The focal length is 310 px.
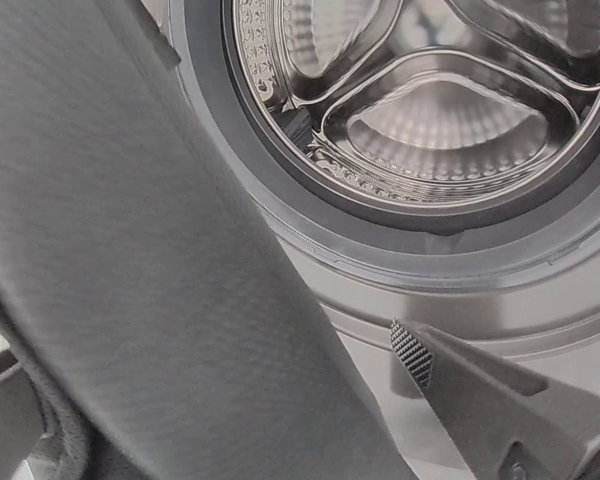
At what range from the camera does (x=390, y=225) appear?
25.7 cm

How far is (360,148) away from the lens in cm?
48.7

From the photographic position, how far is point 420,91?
1.308 feet

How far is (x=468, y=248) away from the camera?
0.191 meters

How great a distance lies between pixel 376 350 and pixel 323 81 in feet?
1.296

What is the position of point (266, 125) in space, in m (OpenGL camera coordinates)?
(-0.030, 0.110, -0.282)

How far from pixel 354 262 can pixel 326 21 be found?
0.380 m

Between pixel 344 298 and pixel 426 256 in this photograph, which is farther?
pixel 344 298

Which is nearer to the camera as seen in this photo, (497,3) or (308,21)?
(497,3)

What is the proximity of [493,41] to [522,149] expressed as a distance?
145 millimetres

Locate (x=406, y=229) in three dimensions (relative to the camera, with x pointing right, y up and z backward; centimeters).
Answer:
(8.6, 0.7, -25.2)

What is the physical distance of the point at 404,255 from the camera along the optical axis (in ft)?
0.696

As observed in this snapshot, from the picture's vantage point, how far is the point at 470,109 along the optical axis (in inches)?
14.93

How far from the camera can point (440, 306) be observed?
0.714 feet

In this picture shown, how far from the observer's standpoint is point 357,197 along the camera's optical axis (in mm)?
280

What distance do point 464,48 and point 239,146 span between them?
32.4 cm

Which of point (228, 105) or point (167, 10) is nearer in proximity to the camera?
point (167, 10)

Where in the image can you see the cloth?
[84,188]
